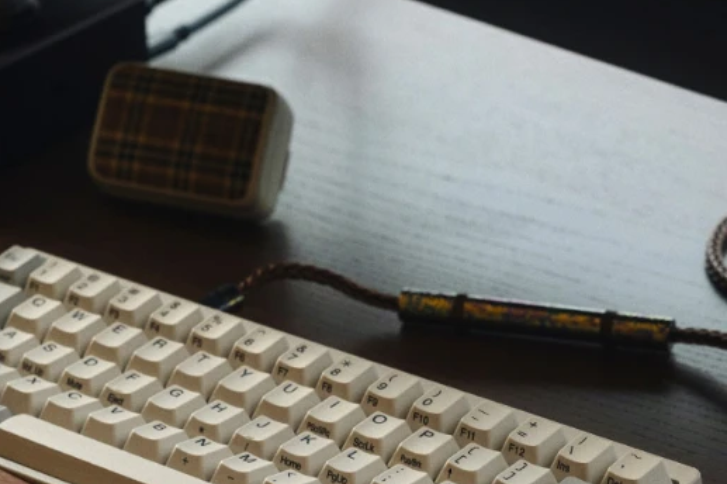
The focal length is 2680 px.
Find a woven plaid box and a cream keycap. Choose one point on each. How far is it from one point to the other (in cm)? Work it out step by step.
Woven plaid box: at (190, 141), depth ~ 112.0 cm
Cream keycap: at (130, 480), depth ~ 93.2 cm
Gap in the image plane ~ 14.0 cm
Depth gap = 112.0 - 93.2 = 18.8 cm
Straight-line distance = sqrt(gap in the image plane**2 + depth gap**2) = sqrt(14.0**2 + 18.8**2) = 23.4 cm
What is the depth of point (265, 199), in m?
1.121
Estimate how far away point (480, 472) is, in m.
0.921
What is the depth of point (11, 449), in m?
0.956
